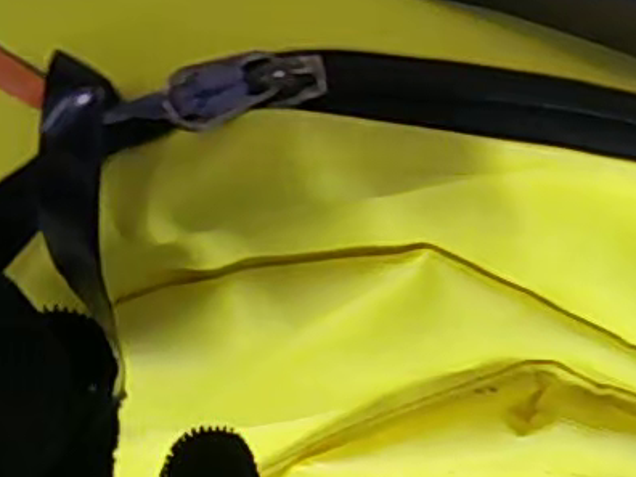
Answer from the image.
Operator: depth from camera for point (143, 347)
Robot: ~18.2 cm.
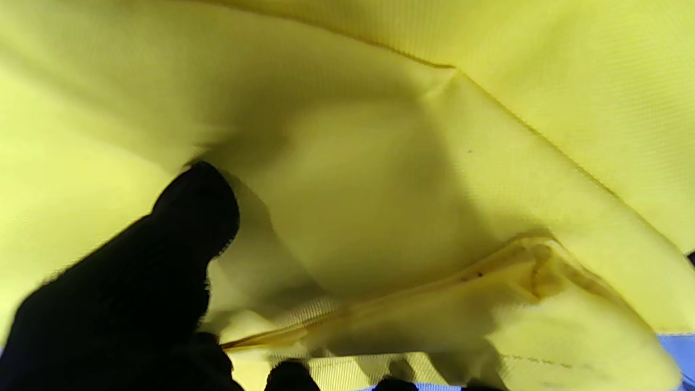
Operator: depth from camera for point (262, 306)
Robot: ~12.3 cm.
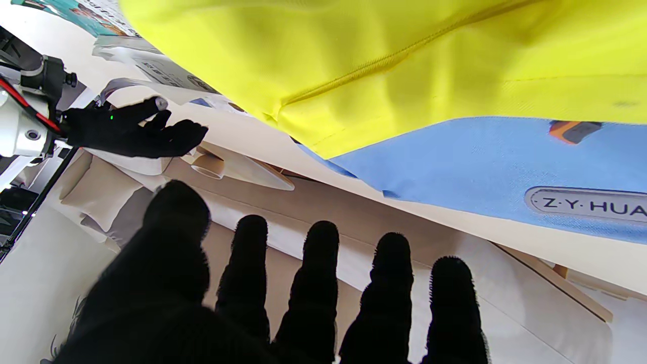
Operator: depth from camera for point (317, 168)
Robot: ~53.1 cm.
